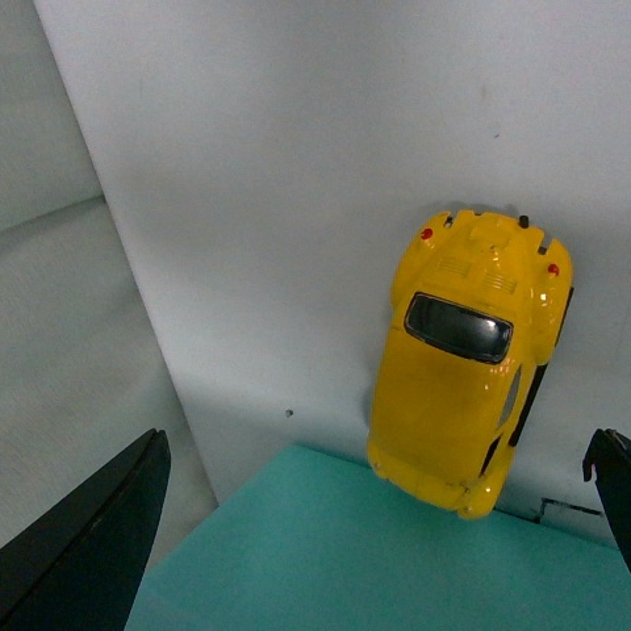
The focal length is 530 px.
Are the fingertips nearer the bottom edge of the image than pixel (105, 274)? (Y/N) Y
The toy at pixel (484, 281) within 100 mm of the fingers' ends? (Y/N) Y
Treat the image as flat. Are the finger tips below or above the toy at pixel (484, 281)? below
